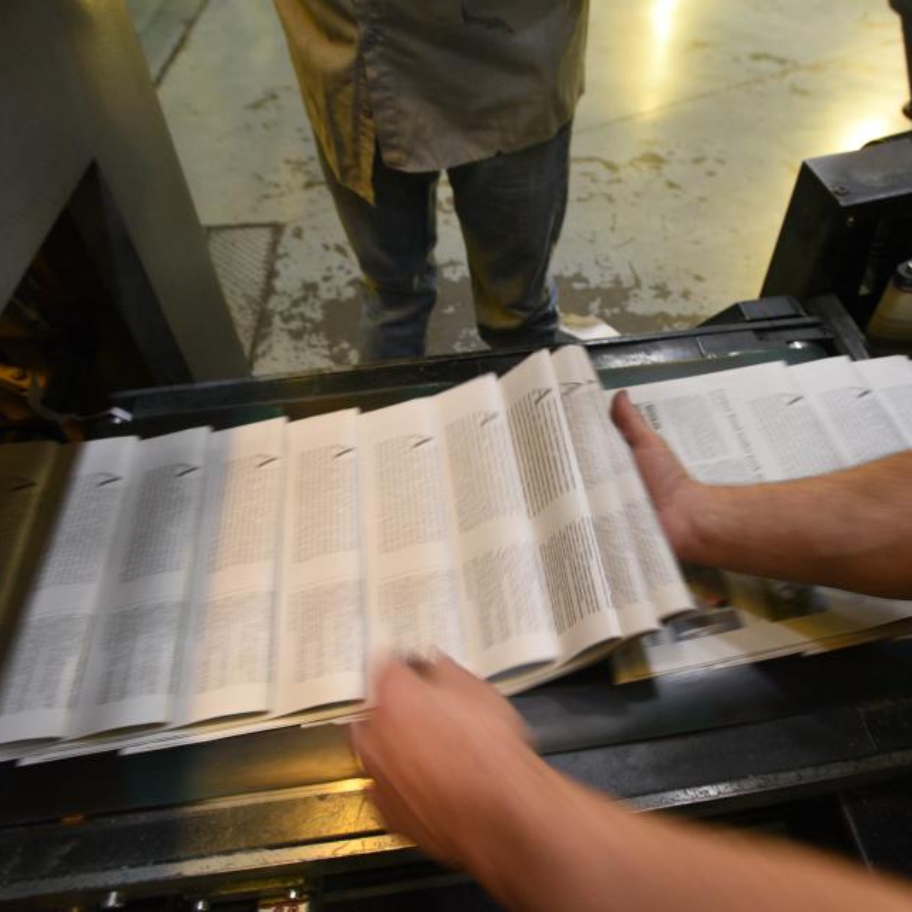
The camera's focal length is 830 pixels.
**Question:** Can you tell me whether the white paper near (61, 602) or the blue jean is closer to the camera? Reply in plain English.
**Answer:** Between the white paper near (61, 602) and the blue jean, the one more in the foreground is the white paper.

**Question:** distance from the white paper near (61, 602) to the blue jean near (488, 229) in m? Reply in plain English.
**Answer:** From the white paper near (61, 602) to the blue jean near (488, 229) it is 0.837 m.

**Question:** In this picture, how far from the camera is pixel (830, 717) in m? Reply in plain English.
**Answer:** The image puts pixel (830, 717) at a depth of 0.764 m.

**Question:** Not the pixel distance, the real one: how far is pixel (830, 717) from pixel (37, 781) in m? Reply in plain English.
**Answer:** Pixel (830, 717) and pixel (37, 781) sit about 0.714 m from each other.

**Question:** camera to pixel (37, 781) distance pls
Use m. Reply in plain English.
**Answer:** Pixel (37, 781) appears at a camera distance of 0.735 m.

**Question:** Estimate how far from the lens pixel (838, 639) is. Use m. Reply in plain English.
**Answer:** Relative to the camera, pixel (838, 639) sits at a depth of 0.797 m.

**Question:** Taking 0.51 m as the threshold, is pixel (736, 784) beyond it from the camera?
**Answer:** yes

